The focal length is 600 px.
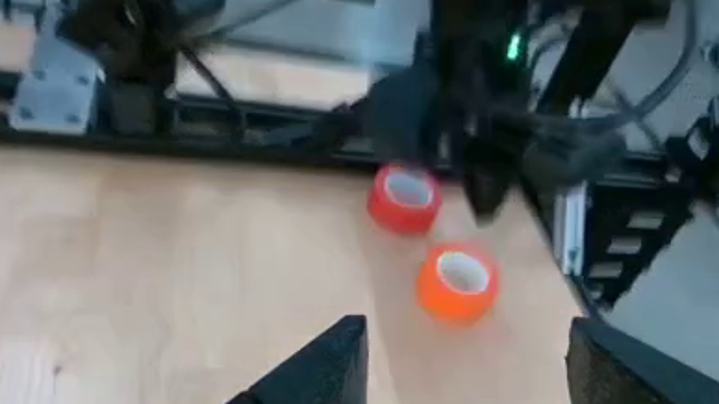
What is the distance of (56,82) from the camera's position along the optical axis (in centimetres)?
49.4

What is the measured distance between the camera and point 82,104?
483 millimetres

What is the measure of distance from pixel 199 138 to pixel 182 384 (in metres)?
0.215

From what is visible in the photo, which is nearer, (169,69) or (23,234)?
(23,234)

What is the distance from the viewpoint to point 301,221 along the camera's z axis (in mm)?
488

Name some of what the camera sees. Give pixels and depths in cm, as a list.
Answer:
- orange roll (456, 282): 45.5 cm

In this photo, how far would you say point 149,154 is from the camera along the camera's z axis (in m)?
0.494

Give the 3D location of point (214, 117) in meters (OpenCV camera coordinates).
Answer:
(-0.122, -0.071, 0.523)

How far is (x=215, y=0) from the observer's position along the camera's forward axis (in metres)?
0.435

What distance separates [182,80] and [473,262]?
11.99 inches

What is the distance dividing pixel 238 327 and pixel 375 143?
0.155 meters

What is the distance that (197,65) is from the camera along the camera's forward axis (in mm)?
513

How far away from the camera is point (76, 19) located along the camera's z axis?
0.429m

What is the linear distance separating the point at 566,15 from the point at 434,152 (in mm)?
99

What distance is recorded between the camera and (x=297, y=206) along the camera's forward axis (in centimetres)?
49.9

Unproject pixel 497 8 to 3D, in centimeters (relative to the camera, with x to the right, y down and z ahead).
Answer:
(7.5, -10.4, 32.2)

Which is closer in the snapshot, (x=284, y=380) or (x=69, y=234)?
(x=284, y=380)

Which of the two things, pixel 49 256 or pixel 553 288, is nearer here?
pixel 49 256
